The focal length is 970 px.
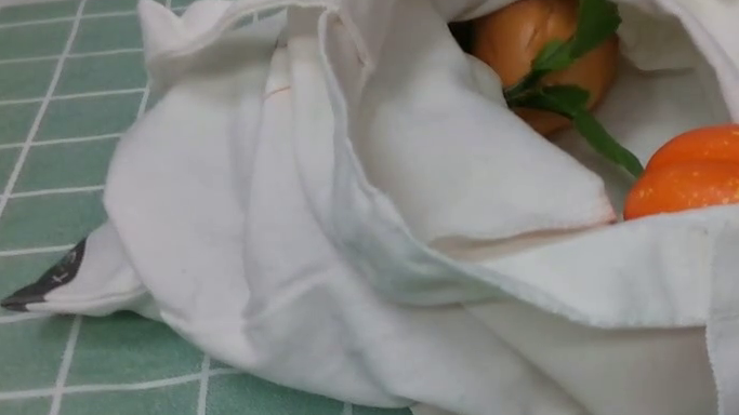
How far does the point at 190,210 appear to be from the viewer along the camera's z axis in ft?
1.028

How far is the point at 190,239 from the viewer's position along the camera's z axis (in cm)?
31.1

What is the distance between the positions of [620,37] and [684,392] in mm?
156

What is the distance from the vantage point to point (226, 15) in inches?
11.40

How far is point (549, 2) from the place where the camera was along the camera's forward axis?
0.361 metres

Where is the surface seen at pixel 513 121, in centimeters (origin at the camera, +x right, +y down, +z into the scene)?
(4.7, -2.8, 31.8)

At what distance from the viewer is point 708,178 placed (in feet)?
0.878

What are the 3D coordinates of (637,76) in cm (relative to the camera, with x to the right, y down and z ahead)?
(10.5, -5.2, 38.1)

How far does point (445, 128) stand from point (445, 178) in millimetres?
21

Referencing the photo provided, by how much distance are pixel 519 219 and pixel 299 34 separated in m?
0.083

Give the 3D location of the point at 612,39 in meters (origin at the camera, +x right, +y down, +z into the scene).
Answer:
(0.091, -0.063, 0.364)

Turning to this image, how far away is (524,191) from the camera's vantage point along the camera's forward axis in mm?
295

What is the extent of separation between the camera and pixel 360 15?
0.946ft

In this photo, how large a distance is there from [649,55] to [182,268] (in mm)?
189

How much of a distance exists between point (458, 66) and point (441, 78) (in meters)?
0.010

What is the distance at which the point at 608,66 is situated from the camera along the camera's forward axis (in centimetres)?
36.9

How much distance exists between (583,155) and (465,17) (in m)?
0.070

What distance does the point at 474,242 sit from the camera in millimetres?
278
